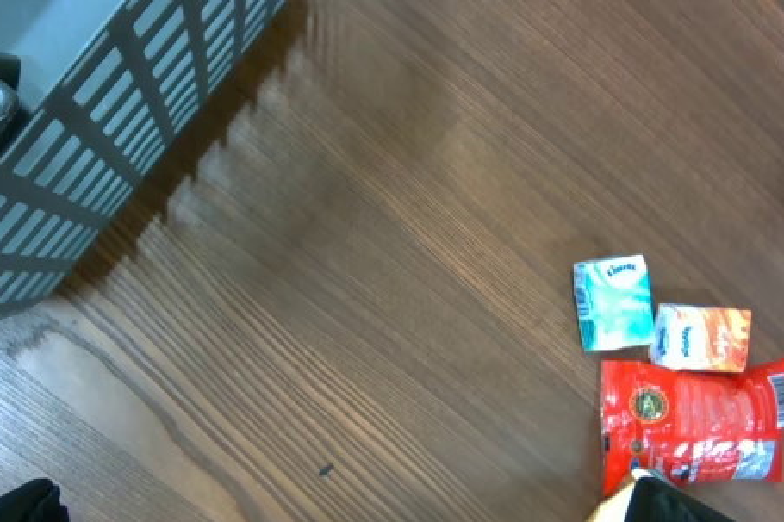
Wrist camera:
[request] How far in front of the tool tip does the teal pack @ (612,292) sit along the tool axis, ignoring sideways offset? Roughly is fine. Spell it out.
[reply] Thirty-three centimetres.
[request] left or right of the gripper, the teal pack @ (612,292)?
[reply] Right.
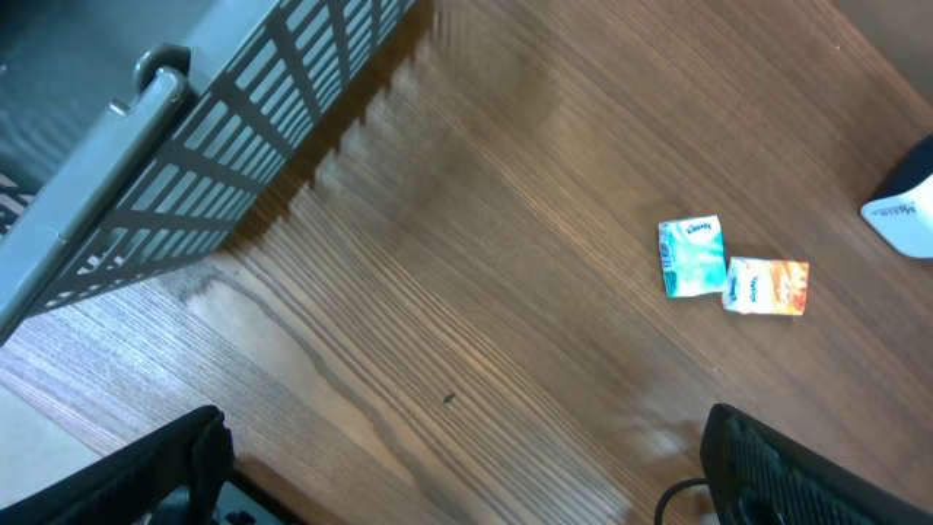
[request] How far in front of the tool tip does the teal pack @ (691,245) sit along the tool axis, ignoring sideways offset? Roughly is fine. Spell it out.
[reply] Thirty-three centimetres.
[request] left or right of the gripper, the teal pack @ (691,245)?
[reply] Right.
